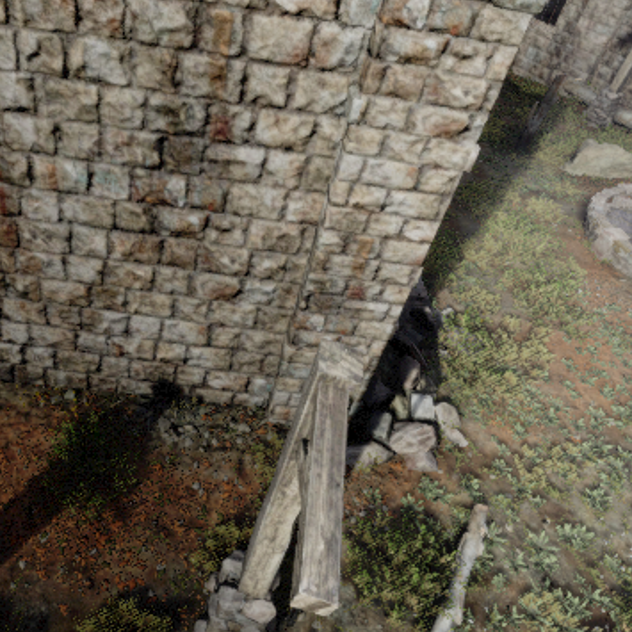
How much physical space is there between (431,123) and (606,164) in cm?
1361

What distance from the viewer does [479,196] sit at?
1516 cm

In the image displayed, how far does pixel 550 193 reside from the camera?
16273 mm

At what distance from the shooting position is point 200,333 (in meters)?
8.04

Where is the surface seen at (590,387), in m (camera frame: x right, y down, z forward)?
(4.64, 1.11, 11.05)

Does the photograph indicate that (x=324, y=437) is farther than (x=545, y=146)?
No

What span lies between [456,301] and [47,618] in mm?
8833

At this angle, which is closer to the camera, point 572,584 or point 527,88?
point 572,584

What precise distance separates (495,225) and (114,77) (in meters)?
10.5

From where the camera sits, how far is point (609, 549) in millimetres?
9028

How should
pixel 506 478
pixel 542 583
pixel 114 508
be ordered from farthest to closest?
pixel 506 478 → pixel 542 583 → pixel 114 508

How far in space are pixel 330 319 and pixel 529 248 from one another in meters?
7.95

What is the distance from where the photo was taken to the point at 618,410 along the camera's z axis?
10.8m

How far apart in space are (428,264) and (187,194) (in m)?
7.09

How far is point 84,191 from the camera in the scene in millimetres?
6204

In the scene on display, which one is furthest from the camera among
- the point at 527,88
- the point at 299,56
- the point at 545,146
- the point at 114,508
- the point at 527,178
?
the point at 527,88

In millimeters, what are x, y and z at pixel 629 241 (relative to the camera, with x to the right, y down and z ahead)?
(7025, -1853, 14186)

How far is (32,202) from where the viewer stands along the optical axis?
20.5 feet

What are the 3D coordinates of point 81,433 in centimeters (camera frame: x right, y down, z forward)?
(-347, 169, 823)

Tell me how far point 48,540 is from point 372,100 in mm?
6519

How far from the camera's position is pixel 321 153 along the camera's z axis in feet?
20.1

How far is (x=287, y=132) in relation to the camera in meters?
5.91

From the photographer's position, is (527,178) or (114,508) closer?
(114,508)
